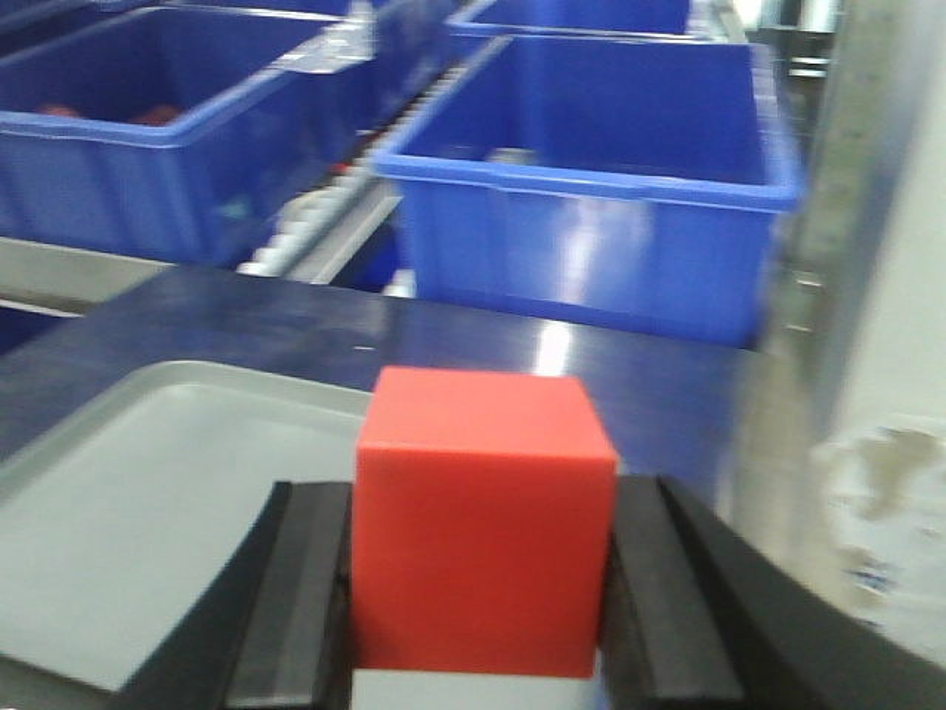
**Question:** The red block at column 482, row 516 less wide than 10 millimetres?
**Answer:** No

